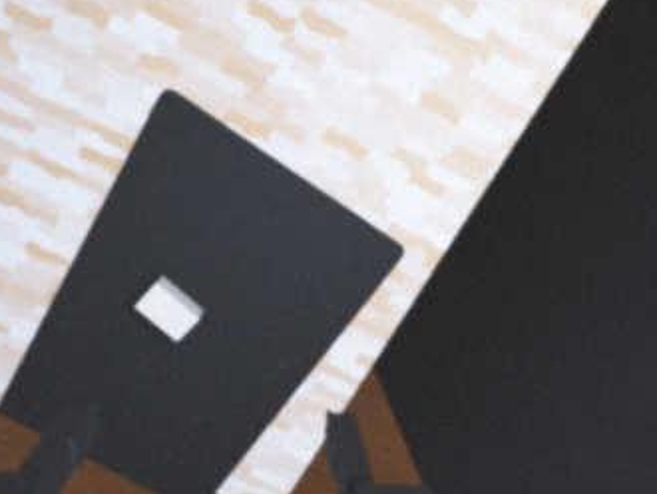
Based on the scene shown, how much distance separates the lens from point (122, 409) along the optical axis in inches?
16.31

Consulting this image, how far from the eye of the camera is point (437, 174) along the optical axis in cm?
39.8

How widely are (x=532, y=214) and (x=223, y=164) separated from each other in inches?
26.01

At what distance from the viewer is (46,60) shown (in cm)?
32.9

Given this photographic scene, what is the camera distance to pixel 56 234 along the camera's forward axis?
14.30 inches

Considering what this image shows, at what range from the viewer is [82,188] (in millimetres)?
357

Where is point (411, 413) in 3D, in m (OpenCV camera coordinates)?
(0.163, 0.346, 0.862)

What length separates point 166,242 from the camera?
1.237 ft

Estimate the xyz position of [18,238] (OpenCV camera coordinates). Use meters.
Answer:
(-0.303, -0.009, 0.359)

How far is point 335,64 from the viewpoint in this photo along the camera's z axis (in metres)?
0.363

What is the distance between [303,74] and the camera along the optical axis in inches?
14.23

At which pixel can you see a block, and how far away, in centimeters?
(170, 309), 37.1 centimeters
